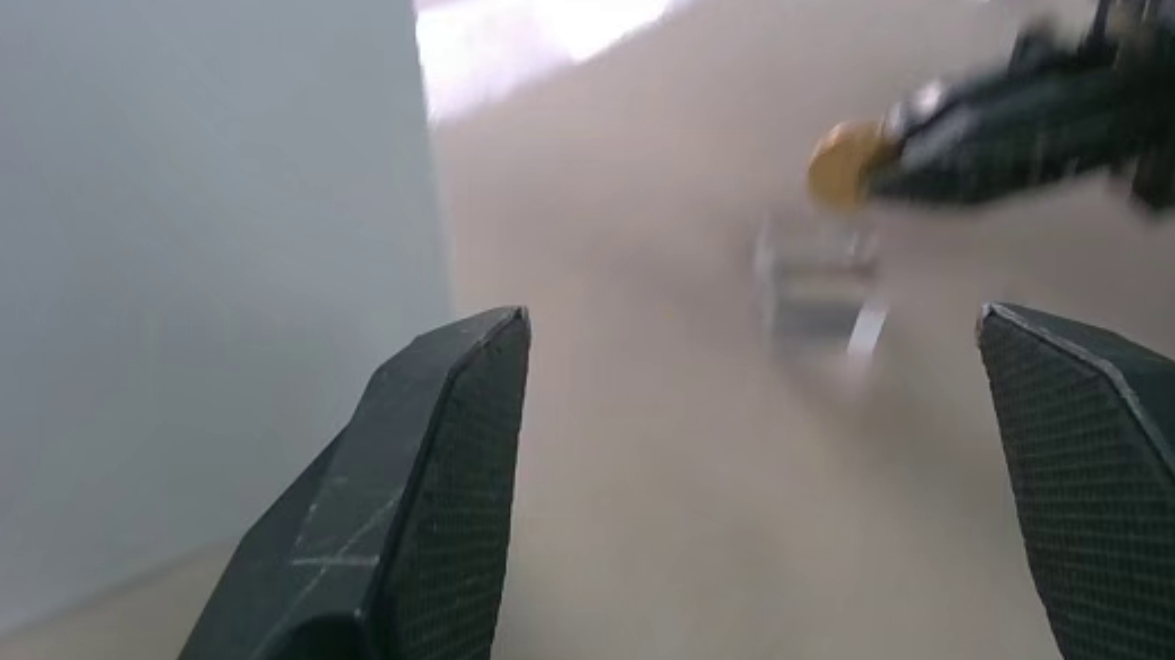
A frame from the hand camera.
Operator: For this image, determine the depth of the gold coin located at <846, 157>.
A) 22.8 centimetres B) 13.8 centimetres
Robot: A
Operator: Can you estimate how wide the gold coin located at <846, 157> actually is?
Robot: 1.5 centimetres
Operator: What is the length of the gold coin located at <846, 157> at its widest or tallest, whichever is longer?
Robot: 2.4 centimetres
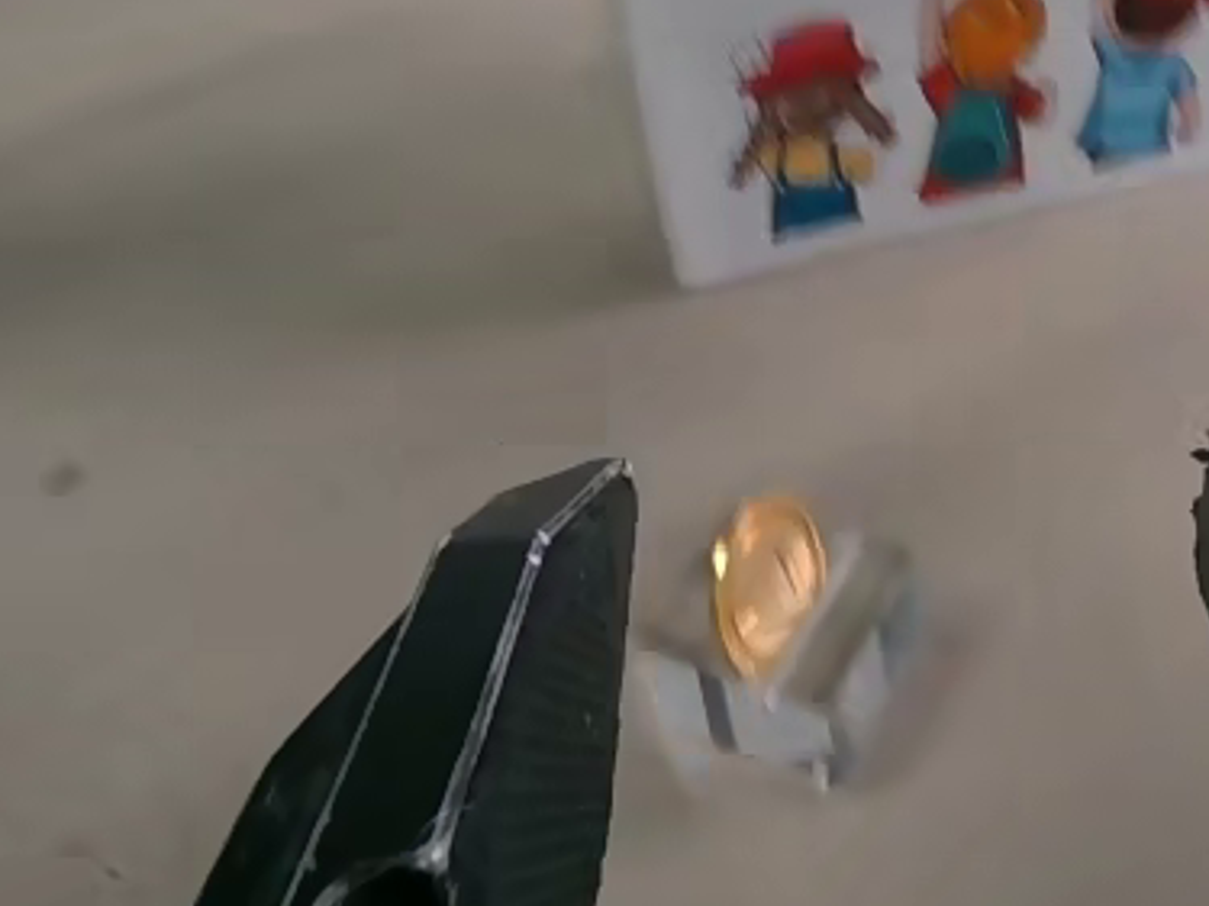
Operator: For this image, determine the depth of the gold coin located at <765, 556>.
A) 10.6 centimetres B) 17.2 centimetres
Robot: B
